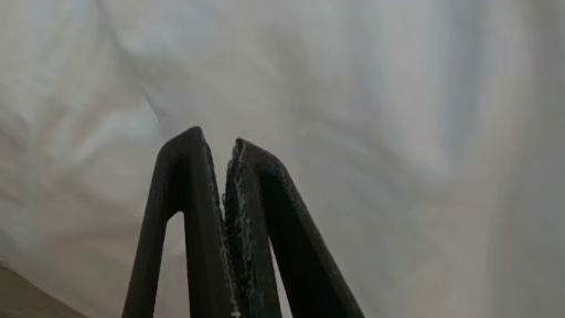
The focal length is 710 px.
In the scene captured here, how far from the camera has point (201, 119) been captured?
0.250 meters

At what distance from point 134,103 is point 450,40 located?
11.3 centimetres

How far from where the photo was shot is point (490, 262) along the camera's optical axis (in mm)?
240

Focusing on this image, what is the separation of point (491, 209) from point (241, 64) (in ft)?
0.301

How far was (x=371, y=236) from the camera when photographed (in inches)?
9.49

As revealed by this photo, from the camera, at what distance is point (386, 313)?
0.820 ft

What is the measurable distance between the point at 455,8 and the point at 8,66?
157 millimetres

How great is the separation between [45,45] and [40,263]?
14.7 centimetres

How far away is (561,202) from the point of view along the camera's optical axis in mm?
219

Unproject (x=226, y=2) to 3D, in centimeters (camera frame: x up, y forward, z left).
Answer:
(5.2, 23.9, 2.0)

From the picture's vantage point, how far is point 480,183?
0.228 meters

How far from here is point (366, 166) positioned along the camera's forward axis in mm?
235

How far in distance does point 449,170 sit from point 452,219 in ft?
0.056

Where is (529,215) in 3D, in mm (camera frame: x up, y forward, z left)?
(-17, 227, -72)

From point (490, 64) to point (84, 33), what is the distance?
0.456ft

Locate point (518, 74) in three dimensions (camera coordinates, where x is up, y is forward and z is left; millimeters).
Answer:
(23, 214, -65)

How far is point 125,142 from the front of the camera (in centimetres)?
26.7

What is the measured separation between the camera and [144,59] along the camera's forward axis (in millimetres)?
248
